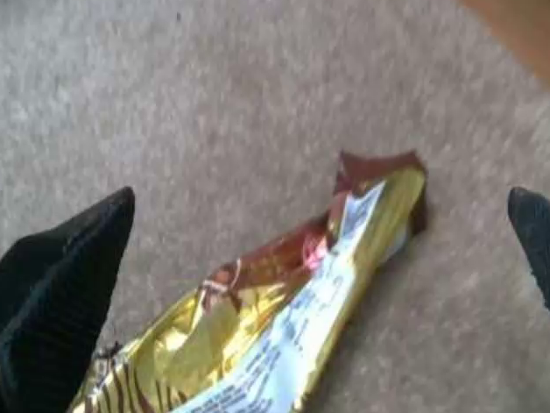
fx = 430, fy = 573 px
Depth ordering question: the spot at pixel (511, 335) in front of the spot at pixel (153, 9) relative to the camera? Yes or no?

Yes.

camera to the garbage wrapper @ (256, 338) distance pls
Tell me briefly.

Roughly 8.0 inches.

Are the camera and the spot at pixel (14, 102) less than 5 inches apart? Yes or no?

No.

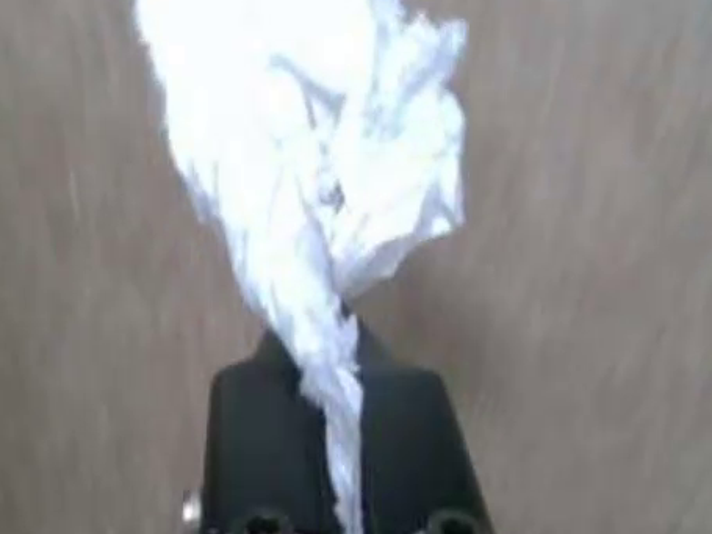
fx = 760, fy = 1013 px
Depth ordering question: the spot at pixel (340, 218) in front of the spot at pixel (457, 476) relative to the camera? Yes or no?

No.

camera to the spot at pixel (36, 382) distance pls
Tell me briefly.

Roughly 6.9 inches.

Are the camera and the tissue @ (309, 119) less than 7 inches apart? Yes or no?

Yes.

